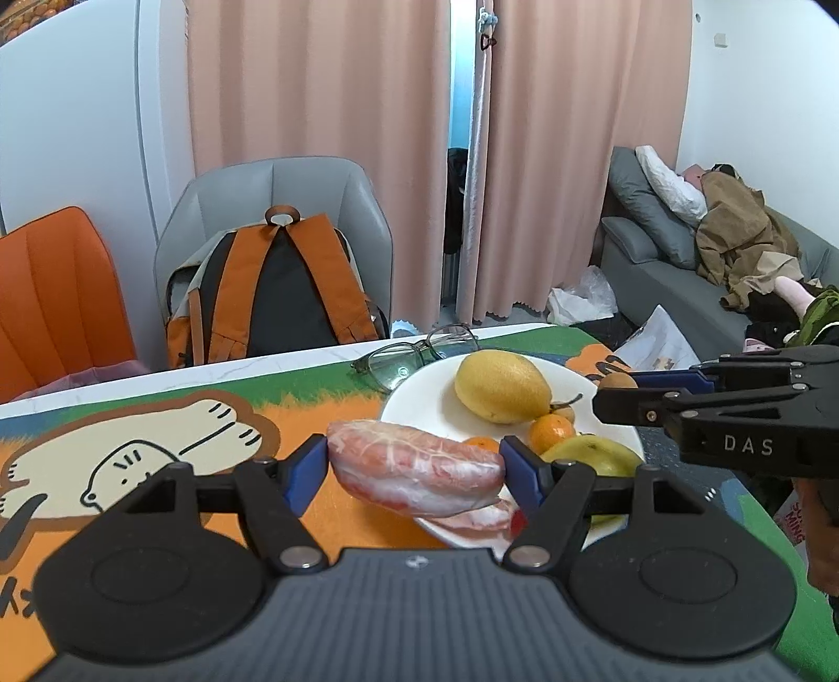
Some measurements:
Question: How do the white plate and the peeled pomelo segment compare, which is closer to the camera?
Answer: the peeled pomelo segment

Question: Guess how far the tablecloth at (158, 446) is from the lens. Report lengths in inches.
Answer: about 11.4 in

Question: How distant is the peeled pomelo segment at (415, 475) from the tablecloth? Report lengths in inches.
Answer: about 11.3 in

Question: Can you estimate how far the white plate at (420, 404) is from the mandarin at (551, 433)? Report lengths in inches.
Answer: about 4.2 in

